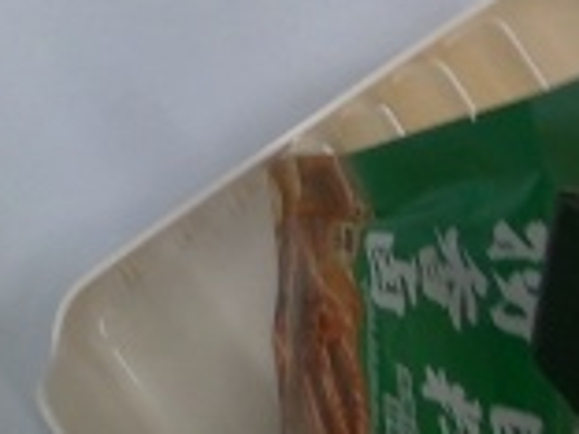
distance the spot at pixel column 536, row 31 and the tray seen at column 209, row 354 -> roughly 17.2 cm
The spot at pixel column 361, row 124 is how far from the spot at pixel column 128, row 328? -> roughly 12.1 cm
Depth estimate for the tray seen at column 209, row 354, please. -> roughly 32.6 cm
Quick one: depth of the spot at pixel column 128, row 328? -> roughly 32.0 cm
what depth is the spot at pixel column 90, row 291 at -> roughly 29.2 cm
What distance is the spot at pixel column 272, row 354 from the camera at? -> roughly 32.9 cm
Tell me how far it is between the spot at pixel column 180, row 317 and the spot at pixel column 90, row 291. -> roughly 4.5 cm
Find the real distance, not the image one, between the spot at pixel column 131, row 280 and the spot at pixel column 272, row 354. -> roughly 6.4 cm
